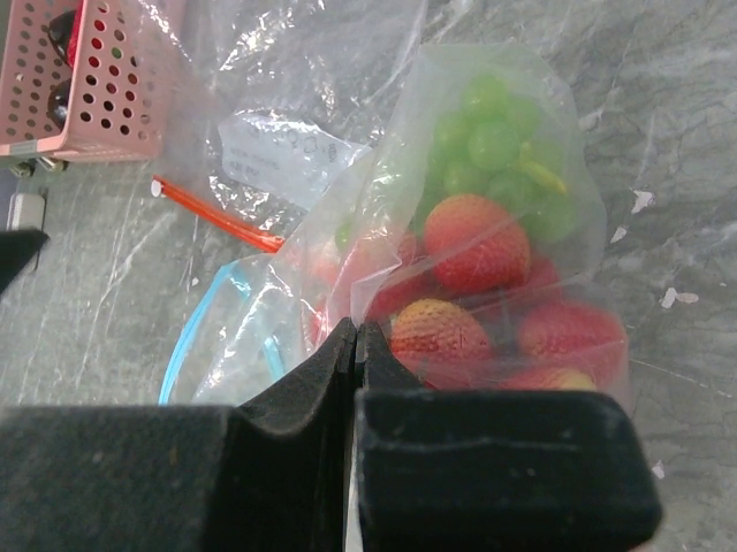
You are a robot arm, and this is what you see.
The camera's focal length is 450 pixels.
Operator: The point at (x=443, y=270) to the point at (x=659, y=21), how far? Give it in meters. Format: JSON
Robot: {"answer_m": 0.138}
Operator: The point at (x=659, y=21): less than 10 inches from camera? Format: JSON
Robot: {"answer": true}
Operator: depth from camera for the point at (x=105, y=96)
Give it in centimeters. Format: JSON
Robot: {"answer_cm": 36.9}
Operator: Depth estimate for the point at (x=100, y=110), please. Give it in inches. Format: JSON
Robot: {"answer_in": 14.4}
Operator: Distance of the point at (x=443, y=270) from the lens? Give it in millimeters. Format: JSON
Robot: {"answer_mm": 187}
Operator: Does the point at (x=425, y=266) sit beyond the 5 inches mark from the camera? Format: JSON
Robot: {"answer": true}
